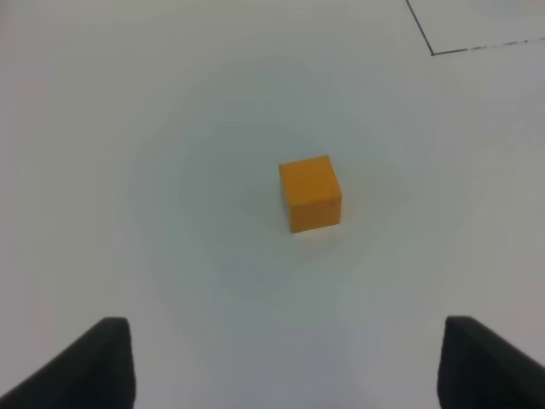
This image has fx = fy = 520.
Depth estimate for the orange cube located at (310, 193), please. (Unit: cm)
37.2 centimeters.
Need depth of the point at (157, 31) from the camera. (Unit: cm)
Depth: 55.0 centimeters.
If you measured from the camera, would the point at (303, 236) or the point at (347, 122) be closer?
The point at (303, 236) is closer.
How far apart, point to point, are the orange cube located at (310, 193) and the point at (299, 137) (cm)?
Close to 9.6 centimeters.
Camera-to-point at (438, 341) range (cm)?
Maybe 34.4 centimeters.
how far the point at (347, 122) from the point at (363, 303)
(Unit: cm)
Somewhere around 17.2 centimeters.
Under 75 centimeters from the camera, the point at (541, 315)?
yes
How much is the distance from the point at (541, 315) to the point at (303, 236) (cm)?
Around 17.0 centimeters, point to point.
